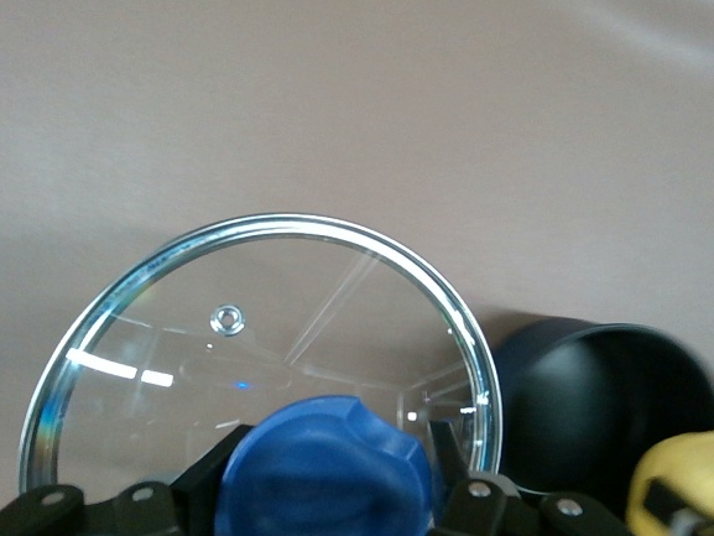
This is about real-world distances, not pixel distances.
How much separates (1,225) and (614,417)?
49.6 cm

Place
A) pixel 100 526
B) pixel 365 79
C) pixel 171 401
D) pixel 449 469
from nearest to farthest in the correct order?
1. pixel 100 526
2. pixel 449 469
3. pixel 171 401
4. pixel 365 79

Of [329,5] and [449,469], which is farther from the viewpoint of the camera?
[329,5]

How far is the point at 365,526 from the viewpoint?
0.123 m

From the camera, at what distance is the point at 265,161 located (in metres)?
0.374

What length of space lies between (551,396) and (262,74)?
1.115 feet

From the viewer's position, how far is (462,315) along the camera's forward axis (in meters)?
0.196

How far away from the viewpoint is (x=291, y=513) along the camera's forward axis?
0.404ft

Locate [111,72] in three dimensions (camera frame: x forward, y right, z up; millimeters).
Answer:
(365, -183, 146)

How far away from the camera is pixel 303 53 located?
375mm

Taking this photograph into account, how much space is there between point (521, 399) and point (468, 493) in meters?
0.292

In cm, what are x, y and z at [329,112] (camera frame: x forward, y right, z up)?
(37.7, -2.1, 12.1)

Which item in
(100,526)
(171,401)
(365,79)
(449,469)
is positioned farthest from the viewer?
(365,79)

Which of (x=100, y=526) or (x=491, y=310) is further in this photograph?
(x=491, y=310)

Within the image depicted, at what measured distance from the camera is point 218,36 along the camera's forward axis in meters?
0.370

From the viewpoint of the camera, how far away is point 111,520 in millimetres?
107

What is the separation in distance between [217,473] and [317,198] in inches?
10.80

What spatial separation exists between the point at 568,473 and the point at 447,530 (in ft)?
1.133

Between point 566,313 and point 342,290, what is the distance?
0.189 m

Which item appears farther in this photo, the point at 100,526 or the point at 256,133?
the point at 256,133

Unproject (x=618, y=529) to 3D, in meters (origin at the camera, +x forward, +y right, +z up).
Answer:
(0.096, 0.054, -0.054)

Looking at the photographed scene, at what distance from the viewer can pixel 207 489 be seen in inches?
4.71

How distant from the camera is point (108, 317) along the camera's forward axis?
17.7cm
